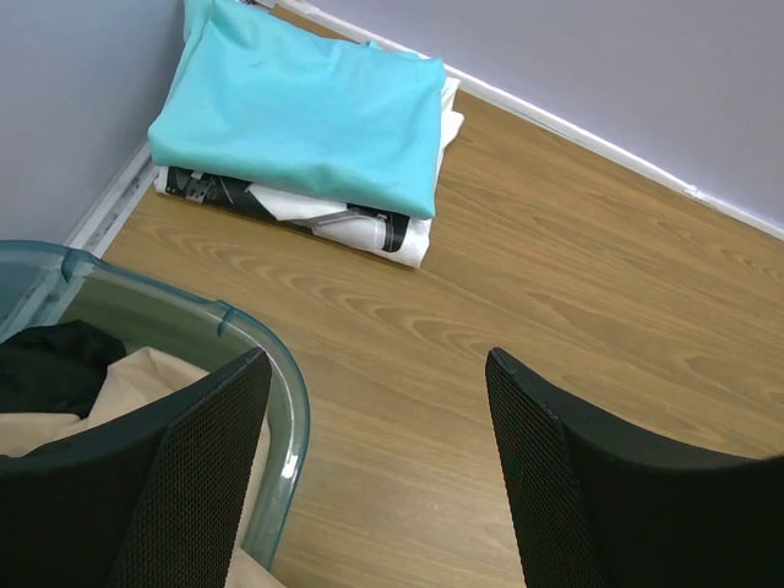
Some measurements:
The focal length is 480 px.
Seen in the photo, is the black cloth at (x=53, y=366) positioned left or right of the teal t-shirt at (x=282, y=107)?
left
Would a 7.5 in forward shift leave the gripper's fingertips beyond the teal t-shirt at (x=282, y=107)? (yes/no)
no
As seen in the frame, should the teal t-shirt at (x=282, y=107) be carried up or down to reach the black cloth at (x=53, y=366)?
down
